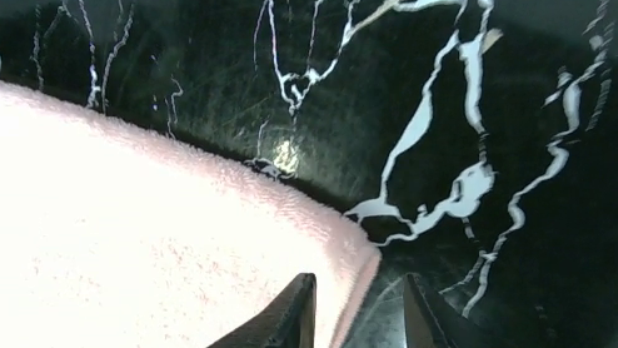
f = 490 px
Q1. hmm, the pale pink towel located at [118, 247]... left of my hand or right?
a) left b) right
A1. a) left

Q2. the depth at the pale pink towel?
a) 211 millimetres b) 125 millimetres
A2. a) 211 millimetres

